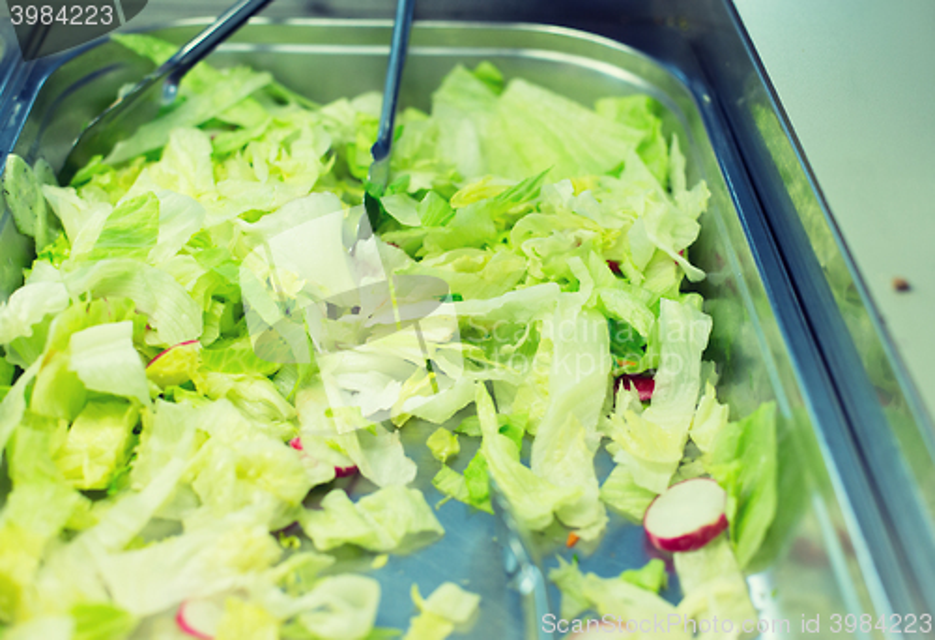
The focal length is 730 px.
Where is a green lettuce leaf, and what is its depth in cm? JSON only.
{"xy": [748, 478], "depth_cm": 24.8}
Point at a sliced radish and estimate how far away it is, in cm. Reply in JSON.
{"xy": [687, 515], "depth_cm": 25.3}
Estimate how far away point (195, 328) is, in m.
0.281
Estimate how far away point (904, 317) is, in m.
0.231
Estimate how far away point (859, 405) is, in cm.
23.3
